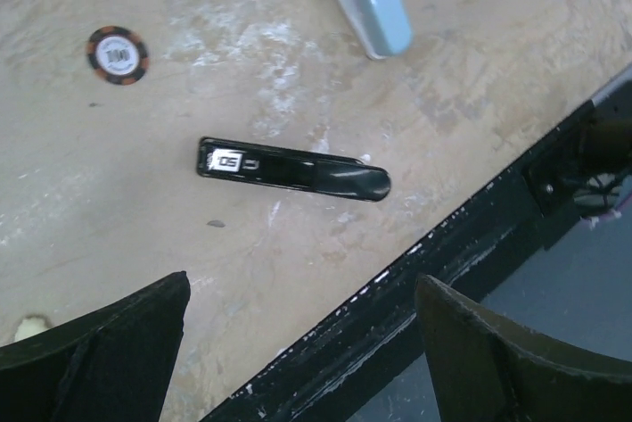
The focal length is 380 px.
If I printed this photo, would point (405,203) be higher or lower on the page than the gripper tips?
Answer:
Point (405,203) is higher in the photo.
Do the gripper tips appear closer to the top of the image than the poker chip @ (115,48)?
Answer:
No.
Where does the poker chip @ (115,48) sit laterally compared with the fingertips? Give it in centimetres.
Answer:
Around 14.0cm left.
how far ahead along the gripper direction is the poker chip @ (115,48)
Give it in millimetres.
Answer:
I'd say 191mm.
